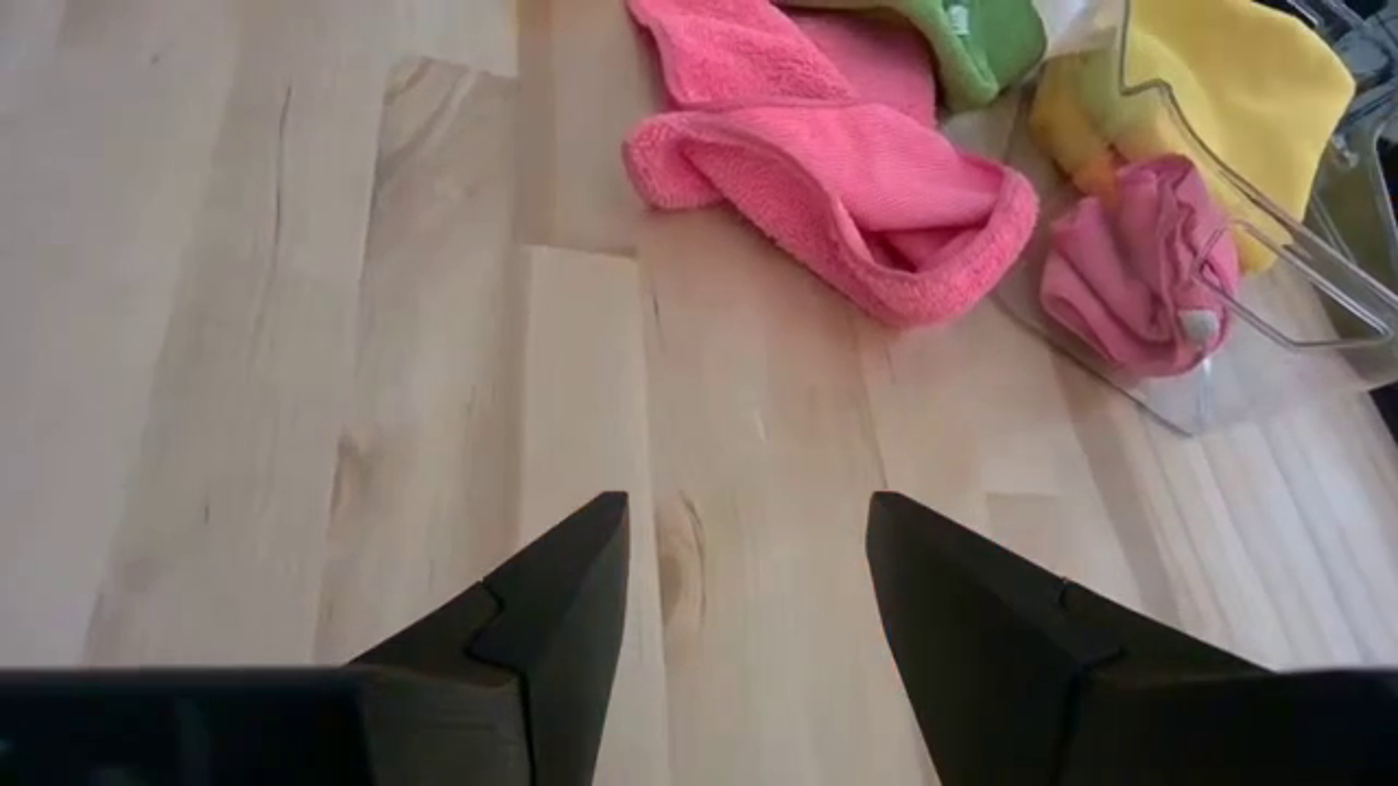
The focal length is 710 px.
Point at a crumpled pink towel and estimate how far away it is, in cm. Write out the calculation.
Position in the image: (842, 186)
Edges: (655, 58), (1028, 241)
Size in the image = √((1028 - 655)² + (241 - 58)²) = 415 px
Real size ≈ 16.8 cm
Distance from the camera = focal length · real size / size in the image = 710 · 16.8 / 415 = 28.7 cm
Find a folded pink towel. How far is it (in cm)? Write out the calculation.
Position in the image: (1139, 258)
Edges: (1084, 196), (1210, 353)
Size in the image = √((1210 - 1084)² + (353 - 196)²) = 201 px
Real size ≈ 9.2 cm
Distance from the camera = focal length · real size / size in the image = 710 · 9.2 / 201 = 32.5 cm
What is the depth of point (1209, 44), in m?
0.37
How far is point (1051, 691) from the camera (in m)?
0.06
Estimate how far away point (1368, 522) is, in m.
0.38
